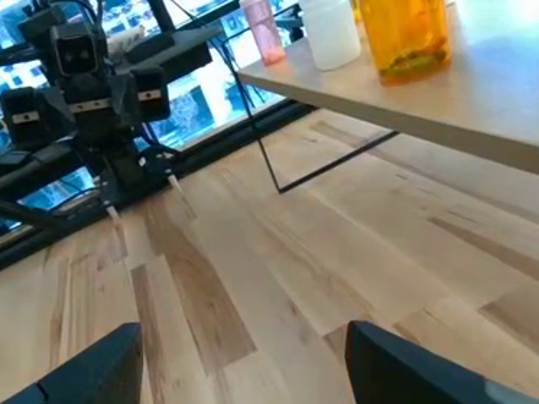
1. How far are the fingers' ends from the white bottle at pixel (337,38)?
11.4 inches
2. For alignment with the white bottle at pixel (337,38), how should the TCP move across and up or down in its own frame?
right: 3.1 inches, then up: 3.4 inches
